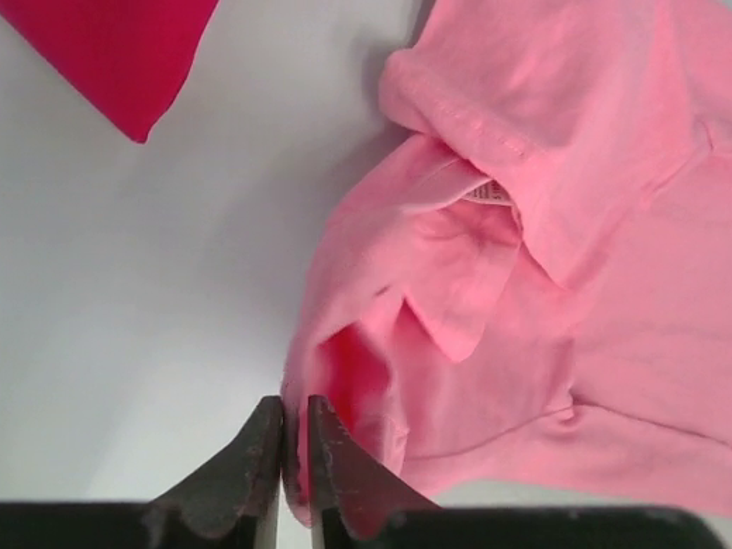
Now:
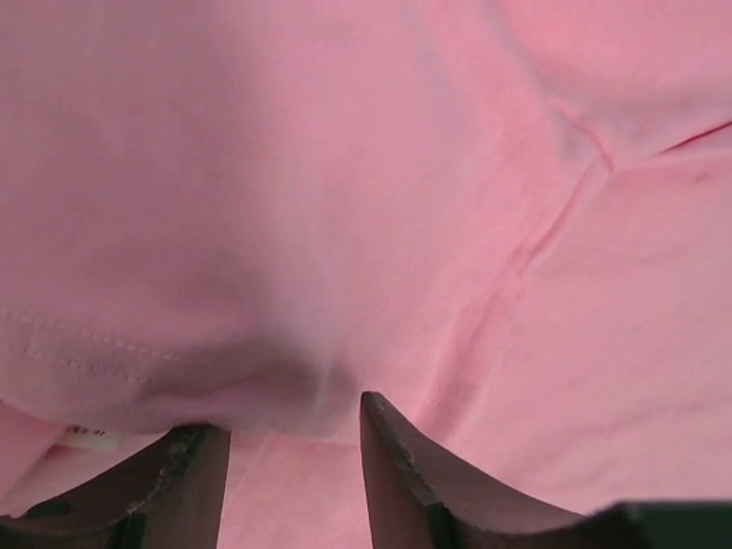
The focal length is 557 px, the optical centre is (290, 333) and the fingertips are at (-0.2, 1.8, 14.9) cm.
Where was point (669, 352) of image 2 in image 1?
[707, 292]
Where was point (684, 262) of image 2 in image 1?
[730, 233]
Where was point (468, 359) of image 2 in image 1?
[607, 240]
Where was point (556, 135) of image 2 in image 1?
[689, 119]
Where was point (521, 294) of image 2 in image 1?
[642, 212]
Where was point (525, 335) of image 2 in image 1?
[633, 247]
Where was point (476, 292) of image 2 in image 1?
[621, 201]
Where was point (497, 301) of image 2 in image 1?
[630, 211]
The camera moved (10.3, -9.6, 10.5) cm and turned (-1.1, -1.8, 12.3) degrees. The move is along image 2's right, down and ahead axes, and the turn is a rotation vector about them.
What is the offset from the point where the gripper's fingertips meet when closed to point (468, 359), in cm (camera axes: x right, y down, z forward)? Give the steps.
Match in image 1: (607, 240)
Lens distortion: small
Corrected for the turn = (607, 240) rotated by (1.1, 1.8, -12.3) degrees = (603, 158)
Disparity in y = 158 - 359 = -201 px
Pixels from centre = 158 - 333 = -175 px
Depth = (focal length * move down - pixels from centre * move ahead) / disparity = (557 * (-9.6) - (-175) * 10.5) / (-201) = (-5347.2 - (-1837.5)) / (-201) = -3509.7 / (-201) = 17.5 cm
Right of the camera = (x - centre x) * depth / focal length = (468 - 290) * 17.5 / 557 = 5.6 cm
Down from the camera = (y - centre y) * depth / focal length = (359 - 333) * 17.5 / 557 = 0.8 cm
Offset = (right, down, depth) - fingertips = (5.6, 0.8, 17.5) - (-0.2, 1.8, 14.9) = (5.8, -1.0, 2.6) cm
If I closed now, would that point be between the fingertips? no
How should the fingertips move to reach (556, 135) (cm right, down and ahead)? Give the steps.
Match in image 1: (689, 119)
Lens distortion: small
Corrected for the turn = (689, 119) rotated by (1.1, 1.8, -12.3) degrees = (662, 17)
Disparity in y = 17 - 135 = -118 px
Pixels from centre = 17 - 333 = -316 px
Depth = (focal length * move down - pixels from centre * move ahead) / disparity = (557 * (-9.6) - (-316) * 10.5) / (-118) = (-5347.2 - (-3318)) / (-118) = -2029.2 / (-118) = 17.2 cm
Right of the camera = (x - centre x) * depth / focal length = (556 - 290) * 17.2 / 557 = 8.2 cm
Down from the camera = (y - centre y) * depth / focal length = (135 - 333) * 17.2 / 557 = -6.1 cm
Offset = (right, down, depth) - fingertips = (8.2, -6.1, 17.2) - (-0.2, 1.8, 14.9) = (8.4, -7.9, 2.3) cm
If I closed now, would that point be between the fingertips? no
